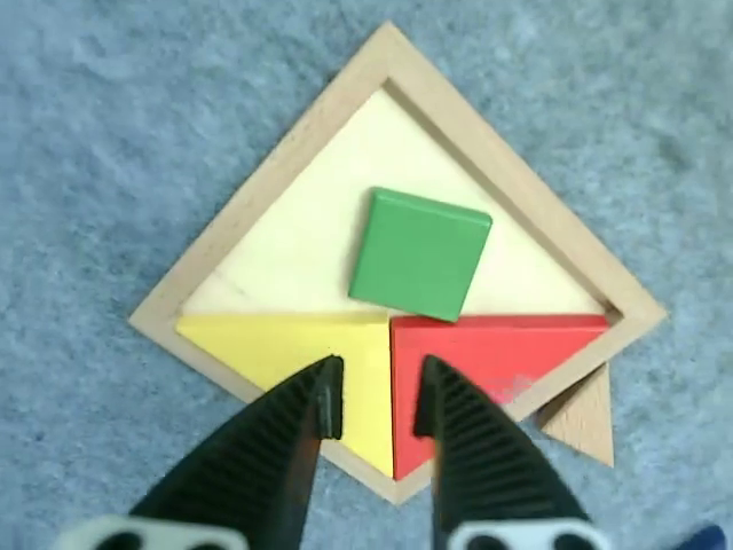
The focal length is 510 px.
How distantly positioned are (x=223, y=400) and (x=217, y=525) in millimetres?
116

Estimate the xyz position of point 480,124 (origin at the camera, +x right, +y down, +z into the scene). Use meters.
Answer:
(0.026, -0.039, 0.135)

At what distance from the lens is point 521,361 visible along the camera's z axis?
0.17 m

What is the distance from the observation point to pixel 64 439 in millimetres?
197

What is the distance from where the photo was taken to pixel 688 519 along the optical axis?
209 millimetres

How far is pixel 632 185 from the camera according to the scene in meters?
0.15

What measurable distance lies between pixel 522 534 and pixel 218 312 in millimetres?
122

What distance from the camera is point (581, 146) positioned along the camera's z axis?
0.476 feet

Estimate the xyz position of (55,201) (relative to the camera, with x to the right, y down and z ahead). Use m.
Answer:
(-0.097, -0.022, 0.156)

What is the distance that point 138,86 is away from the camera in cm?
14.0

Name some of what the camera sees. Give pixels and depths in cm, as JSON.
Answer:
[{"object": "red triangle", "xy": [481, 351], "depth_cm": 16.4}, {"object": "green square", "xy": [417, 252], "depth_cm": 14.9}, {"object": "tan triangle", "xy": [583, 418], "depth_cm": 17.6}, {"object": "yellow triangle", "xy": [310, 344], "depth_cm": 16.5}]

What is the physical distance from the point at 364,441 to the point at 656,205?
121 mm

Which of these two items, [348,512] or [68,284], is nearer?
[68,284]

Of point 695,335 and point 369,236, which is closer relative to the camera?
point 369,236

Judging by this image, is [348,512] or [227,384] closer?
[227,384]

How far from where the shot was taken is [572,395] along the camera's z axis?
17.4 centimetres

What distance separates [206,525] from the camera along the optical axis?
3.01 inches

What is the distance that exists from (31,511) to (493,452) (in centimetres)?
21.8
